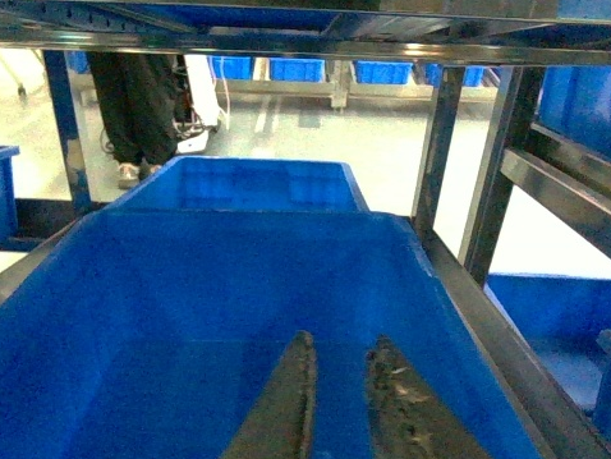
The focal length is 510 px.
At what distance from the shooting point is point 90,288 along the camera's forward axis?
487 mm

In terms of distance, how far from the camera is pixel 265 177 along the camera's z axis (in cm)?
100.9

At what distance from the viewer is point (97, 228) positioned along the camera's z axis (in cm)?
52.7

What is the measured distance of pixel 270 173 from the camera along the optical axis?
3.306 ft

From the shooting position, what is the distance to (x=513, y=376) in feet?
1.776

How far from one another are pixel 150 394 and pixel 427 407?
0.486m

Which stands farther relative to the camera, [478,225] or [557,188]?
[478,225]

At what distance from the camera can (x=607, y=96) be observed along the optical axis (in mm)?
737

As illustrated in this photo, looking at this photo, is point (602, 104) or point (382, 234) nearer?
point (382, 234)

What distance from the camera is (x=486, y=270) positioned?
3.080 feet

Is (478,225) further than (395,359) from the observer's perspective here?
Yes

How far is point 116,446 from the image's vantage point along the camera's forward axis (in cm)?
44.5

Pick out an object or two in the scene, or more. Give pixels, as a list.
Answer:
- blue box [191, 292]

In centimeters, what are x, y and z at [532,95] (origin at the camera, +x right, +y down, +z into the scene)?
(36.8, -21.9, 84.9)

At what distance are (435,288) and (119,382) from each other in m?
0.326

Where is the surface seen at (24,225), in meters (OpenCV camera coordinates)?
(-0.526, -0.007, 0.938)

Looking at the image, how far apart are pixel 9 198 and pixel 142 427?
61.6 centimetres
